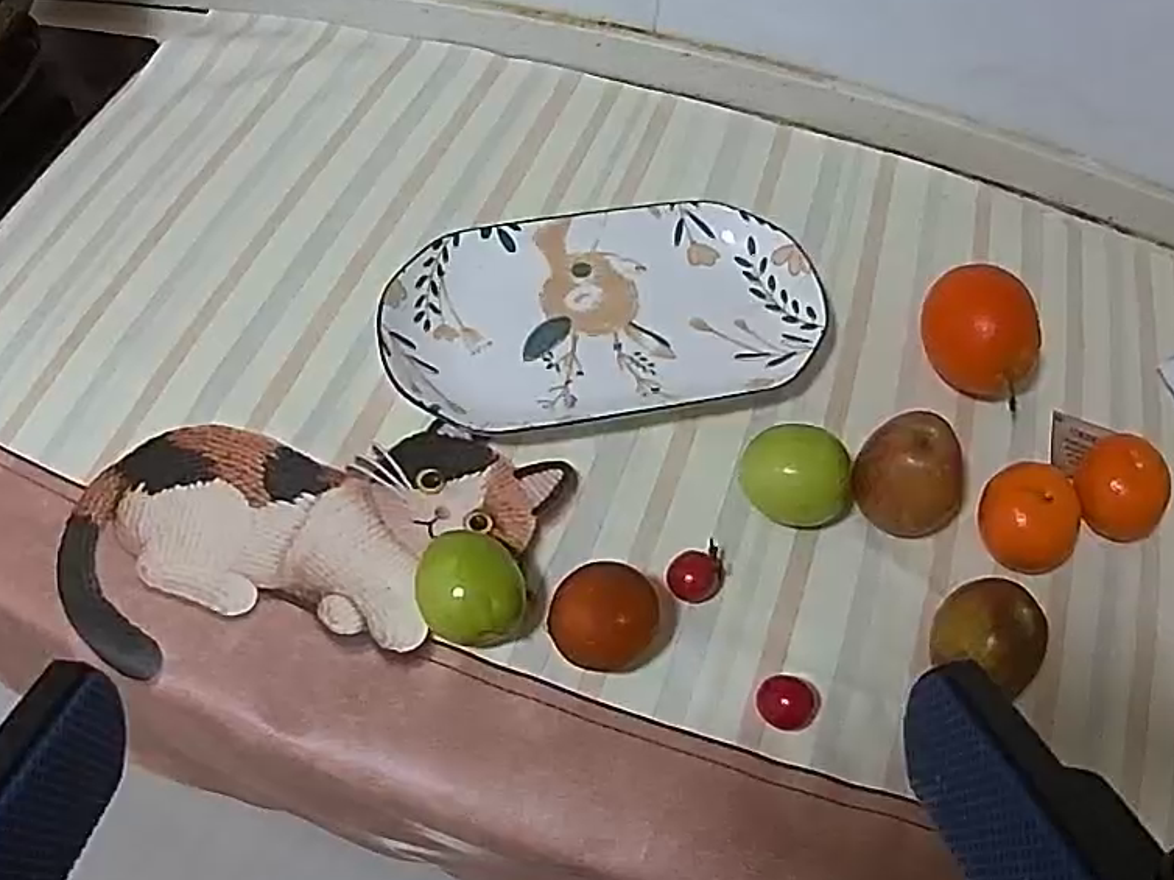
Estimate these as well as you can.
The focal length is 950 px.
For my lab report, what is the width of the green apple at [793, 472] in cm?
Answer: 6.2 centimeters
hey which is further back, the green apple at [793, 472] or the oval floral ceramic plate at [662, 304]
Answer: the oval floral ceramic plate
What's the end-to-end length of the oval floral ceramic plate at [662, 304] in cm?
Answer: 27.7 centimeters
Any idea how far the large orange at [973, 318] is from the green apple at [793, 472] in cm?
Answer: 16.1 centimeters
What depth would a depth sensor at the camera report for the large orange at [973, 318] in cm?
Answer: 52.5 centimeters
